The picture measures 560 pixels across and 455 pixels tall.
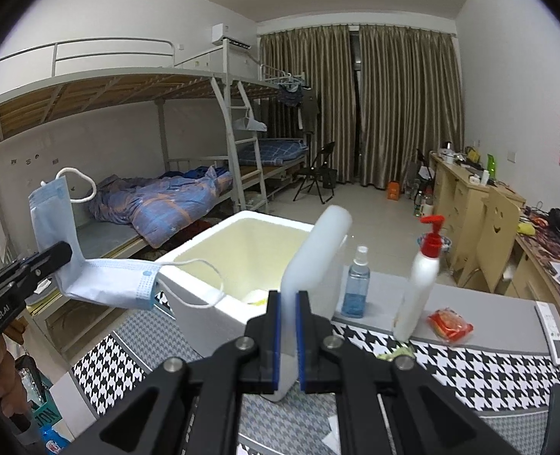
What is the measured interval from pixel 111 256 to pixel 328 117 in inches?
137.33

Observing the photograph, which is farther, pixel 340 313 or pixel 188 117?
pixel 188 117

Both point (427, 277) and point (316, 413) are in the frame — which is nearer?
point (316, 413)

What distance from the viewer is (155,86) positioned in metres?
1.499

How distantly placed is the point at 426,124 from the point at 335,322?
143.50 inches

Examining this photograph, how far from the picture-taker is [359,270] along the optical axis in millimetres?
333

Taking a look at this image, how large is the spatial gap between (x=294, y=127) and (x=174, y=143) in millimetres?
2062

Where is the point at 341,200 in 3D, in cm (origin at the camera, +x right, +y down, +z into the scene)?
(81.6, -37.0, 306.6)

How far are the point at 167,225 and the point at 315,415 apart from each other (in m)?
1.288

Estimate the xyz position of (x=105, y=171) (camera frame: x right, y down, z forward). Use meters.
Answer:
(-1.673, -0.550, 1.749)

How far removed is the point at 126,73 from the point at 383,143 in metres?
3.363

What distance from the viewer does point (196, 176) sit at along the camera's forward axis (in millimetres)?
1948

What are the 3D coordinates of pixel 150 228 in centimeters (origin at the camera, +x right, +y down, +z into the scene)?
(-76.7, -0.3, 123.5)

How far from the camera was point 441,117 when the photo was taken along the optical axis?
8.609 feet

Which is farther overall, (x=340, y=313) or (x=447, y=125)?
(x=447, y=125)

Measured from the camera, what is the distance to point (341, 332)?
33.7 cm

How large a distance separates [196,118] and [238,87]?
1.087 metres

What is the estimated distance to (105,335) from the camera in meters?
1.118

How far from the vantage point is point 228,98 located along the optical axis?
1740 mm

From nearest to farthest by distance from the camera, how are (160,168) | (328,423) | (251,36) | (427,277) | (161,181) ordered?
(328,423) → (427,277) → (161,181) → (160,168) → (251,36)

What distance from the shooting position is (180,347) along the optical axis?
0.315 meters

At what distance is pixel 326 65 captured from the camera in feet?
10.020

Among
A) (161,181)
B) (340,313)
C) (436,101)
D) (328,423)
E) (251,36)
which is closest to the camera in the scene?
(328,423)
